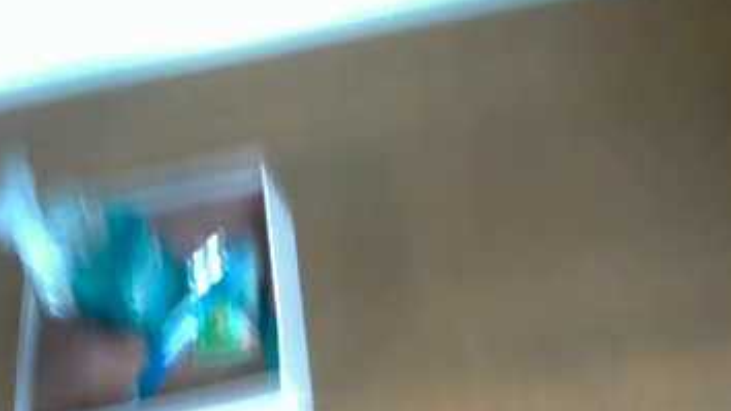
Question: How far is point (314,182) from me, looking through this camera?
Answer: 66.0 centimetres

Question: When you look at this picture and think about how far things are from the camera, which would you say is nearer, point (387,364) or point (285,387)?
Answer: Point (285,387)

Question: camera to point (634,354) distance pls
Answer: 52.2 centimetres

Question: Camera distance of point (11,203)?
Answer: 48.7 centimetres

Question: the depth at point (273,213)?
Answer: 55.0 centimetres

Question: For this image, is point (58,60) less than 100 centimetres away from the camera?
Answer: Yep

